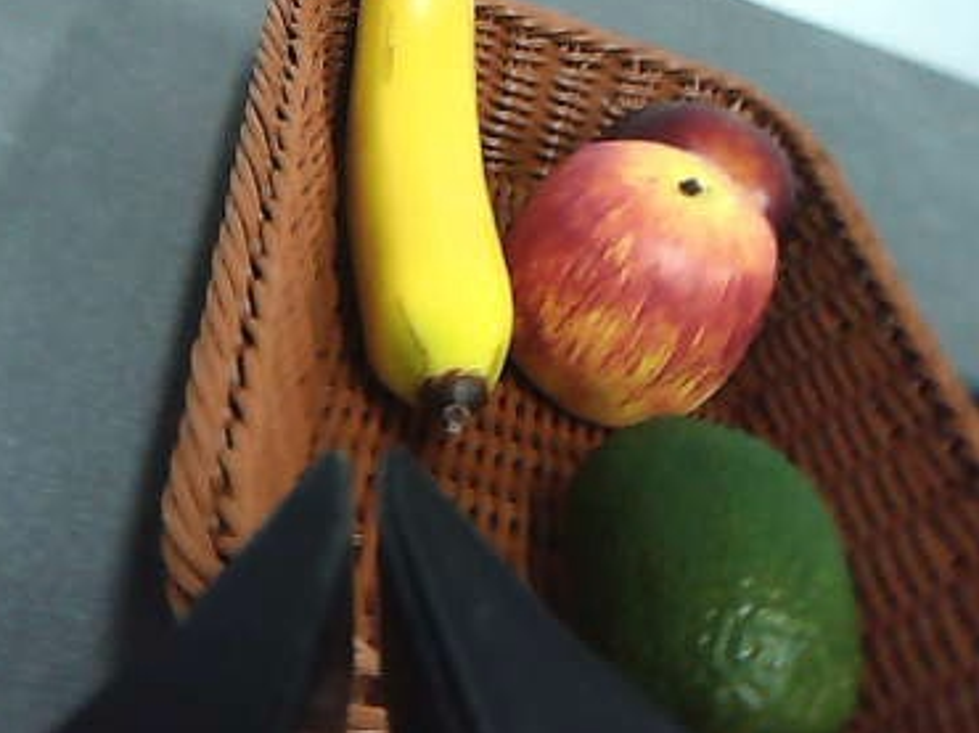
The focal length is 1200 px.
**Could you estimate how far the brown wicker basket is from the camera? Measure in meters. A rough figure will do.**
0.26 meters

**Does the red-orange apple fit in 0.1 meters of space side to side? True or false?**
True

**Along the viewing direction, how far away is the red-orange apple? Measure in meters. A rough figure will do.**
0.30 meters

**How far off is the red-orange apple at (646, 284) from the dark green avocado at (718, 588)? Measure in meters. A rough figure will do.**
0.09 meters

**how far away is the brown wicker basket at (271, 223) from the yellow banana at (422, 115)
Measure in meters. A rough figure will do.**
0.09 meters

